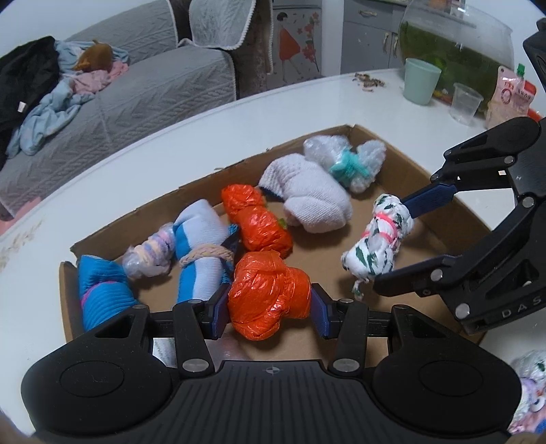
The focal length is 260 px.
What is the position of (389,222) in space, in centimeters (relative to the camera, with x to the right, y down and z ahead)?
(6.5, 0.3, 12.9)

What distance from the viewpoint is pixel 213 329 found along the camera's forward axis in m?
0.089

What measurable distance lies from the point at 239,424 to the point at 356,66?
1.576m

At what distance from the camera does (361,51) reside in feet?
3.641

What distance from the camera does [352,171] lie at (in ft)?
0.717

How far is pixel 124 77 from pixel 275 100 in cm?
92.5

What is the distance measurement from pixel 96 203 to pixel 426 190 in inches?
13.90

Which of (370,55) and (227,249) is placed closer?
(227,249)

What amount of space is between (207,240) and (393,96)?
0.455 meters

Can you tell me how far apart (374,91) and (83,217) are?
53.4cm

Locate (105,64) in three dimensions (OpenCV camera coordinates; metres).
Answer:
(-0.787, -0.721, 0.801)

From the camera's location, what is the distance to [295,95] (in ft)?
1.324

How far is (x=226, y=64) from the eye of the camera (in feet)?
2.897

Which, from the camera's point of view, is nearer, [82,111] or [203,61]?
[82,111]

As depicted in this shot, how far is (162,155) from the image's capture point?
12.18 inches

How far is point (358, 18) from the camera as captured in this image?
3.201 ft

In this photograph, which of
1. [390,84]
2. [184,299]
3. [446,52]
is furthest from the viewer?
[390,84]

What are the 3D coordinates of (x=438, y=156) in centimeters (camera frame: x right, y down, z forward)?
(23.6, -8.6, 28.8)

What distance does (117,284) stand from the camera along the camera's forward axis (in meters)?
0.148

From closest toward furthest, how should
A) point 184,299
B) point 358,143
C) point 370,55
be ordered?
point 184,299 < point 358,143 < point 370,55

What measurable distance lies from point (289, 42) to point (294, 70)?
0.616ft

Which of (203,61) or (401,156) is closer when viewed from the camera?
(401,156)

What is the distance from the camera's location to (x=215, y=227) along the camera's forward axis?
178 mm
